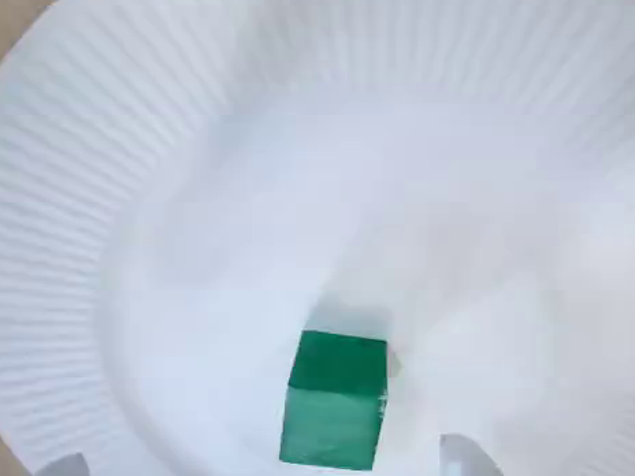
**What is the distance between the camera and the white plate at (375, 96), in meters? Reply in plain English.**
Measured from the camera, the white plate at (375, 96) is 0.103m away.

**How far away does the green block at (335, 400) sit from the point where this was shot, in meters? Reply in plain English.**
The green block at (335, 400) appears at a camera distance of 0.103m.

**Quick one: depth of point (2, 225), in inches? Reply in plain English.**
From the viewpoint of this photo, point (2, 225) is 4.3in away.

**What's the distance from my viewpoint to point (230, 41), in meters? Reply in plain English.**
The depth of point (230, 41) is 0.098m.

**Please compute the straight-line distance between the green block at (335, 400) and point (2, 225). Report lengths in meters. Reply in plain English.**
The distance from the green block at (335, 400) to point (2, 225) is 0.084m.

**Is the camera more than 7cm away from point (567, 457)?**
yep

